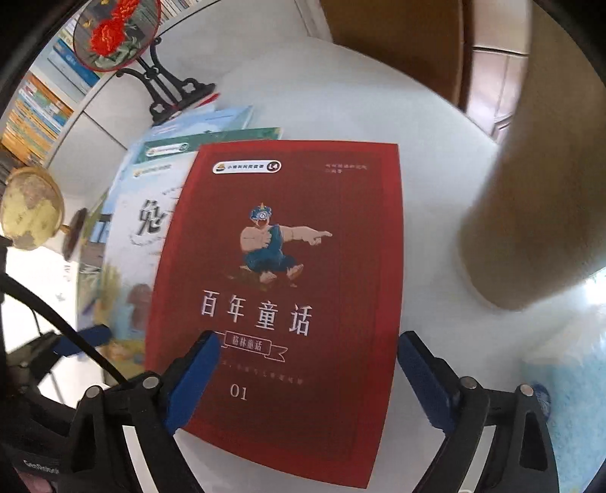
How far off is the spot at pixel <308, 186> from whoever took this picture, in centimetres? Number only. 16.4
distance camera the spot at pixel <400, 168>
Answer in centimetres. Number only. 15.7
i need the depth for the spot at pixel <273, 158>
Answer in centimetres. Number only. 17.9
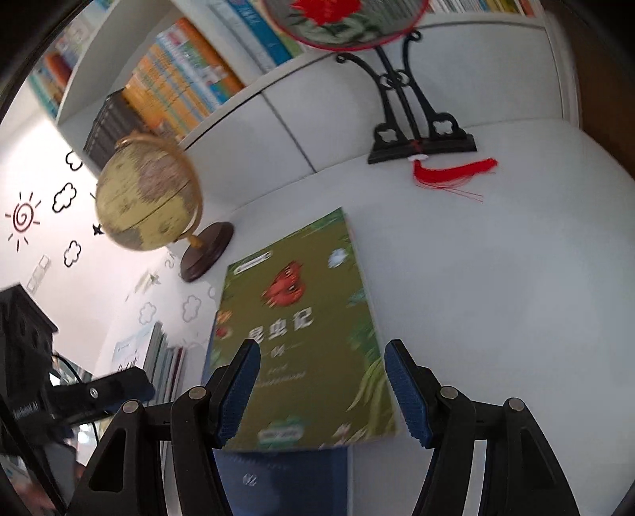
How far off is the spot at pixel <171, 375> from whoever took this picture, in centimetres? Number only. 24.7
distance camera the spot at pixel <372, 112>
Answer in centimetres. Number only. 28.9
i need the depth for the spot at pixel <484, 252>
Answer in centimetres. Number only. 16.0
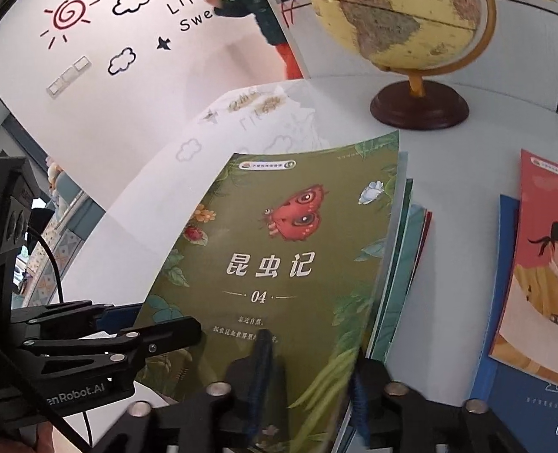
How far off is the spot at pixel <174, 277> from whoever took this picture, in centimetres? Number only. 18.7
distance camera the spot at pixel <196, 341>
Answer in centimetres. Number only. 14.7
i need the depth for the spot at pixel <176, 147>
Answer in centimetres. Number only. 56.3
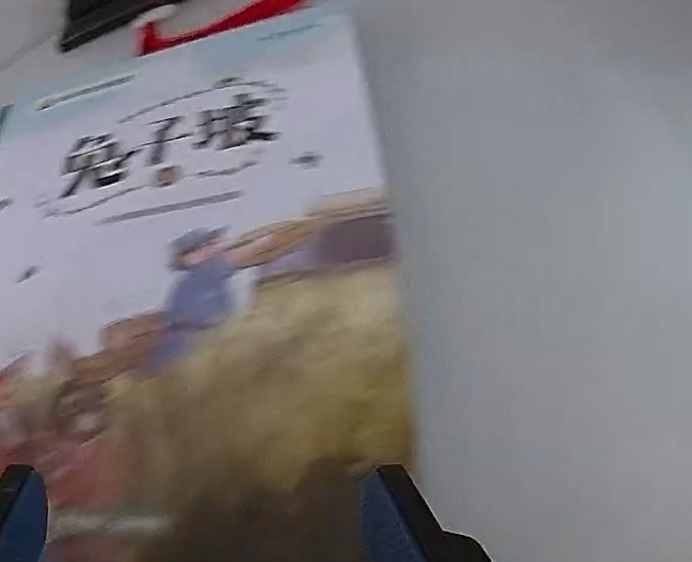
How far off is the spot at pixel <499, 92> from whoever took this picture, in centimetres? Number only. 22.4
distance camera the spot at pixel <25, 11>
Answer in centimetres. Number only. 36.7
i need the depth for the spot at pixel <6, 400>
Answer in centimetres. Number only. 17.2
